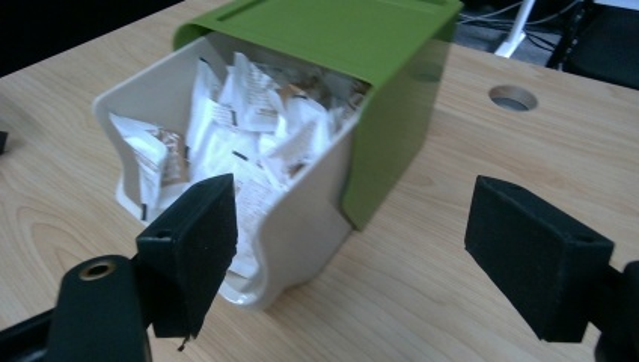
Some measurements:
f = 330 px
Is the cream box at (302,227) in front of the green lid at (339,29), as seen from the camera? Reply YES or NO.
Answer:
YES.
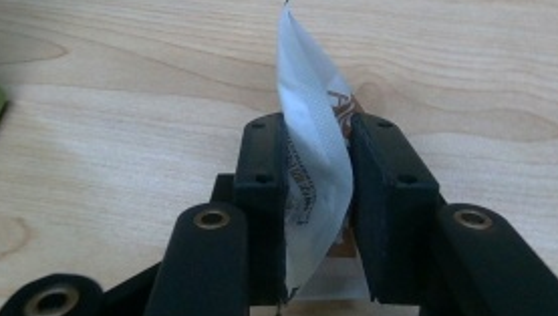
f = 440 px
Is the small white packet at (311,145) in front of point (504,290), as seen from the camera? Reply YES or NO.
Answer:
NO.
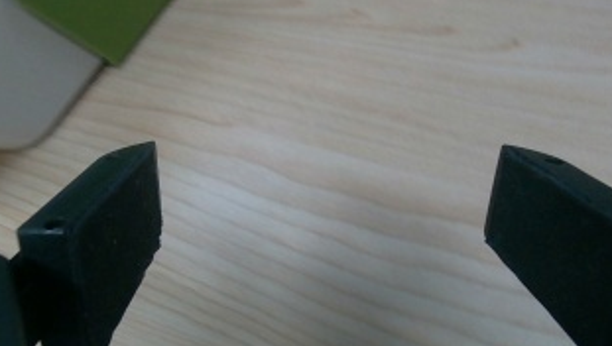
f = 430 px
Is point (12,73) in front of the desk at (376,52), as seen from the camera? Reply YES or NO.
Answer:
YES.
